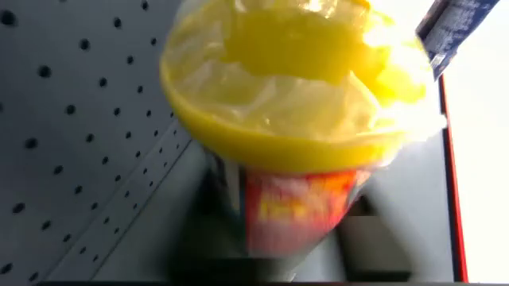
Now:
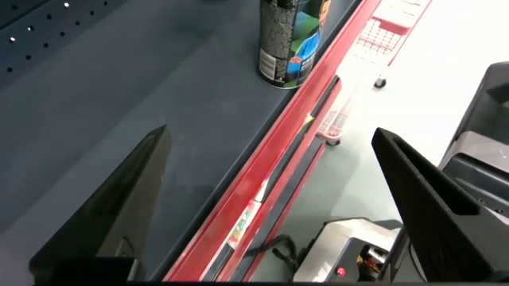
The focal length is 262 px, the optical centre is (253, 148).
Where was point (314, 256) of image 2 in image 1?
out of view
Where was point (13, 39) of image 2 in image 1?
out of view
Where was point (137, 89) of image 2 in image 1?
out of view
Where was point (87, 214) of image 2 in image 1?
on the gripper
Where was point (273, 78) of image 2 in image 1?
out of view
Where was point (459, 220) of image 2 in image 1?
on the gripper
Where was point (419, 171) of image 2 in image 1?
on the gripper
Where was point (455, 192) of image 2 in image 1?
on the gripper
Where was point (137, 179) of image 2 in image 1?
on the gripper
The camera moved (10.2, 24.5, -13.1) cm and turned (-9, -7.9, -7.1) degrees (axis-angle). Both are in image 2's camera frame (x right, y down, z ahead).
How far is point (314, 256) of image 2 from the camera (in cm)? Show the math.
Same point in image 1: out of view, so can't triangulate
Depth by eye ~ 87.6 cm
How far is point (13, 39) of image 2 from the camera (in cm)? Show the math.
Same point in image 1: out of view, so can't triangulate
Depth by eye ~ 29.6 cm
